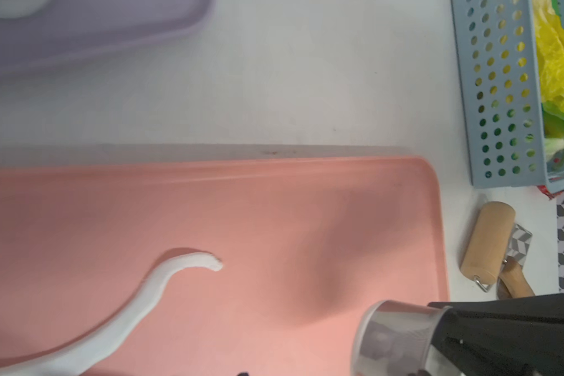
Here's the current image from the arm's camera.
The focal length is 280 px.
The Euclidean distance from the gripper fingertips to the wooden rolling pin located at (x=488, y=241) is 33 centimeters.
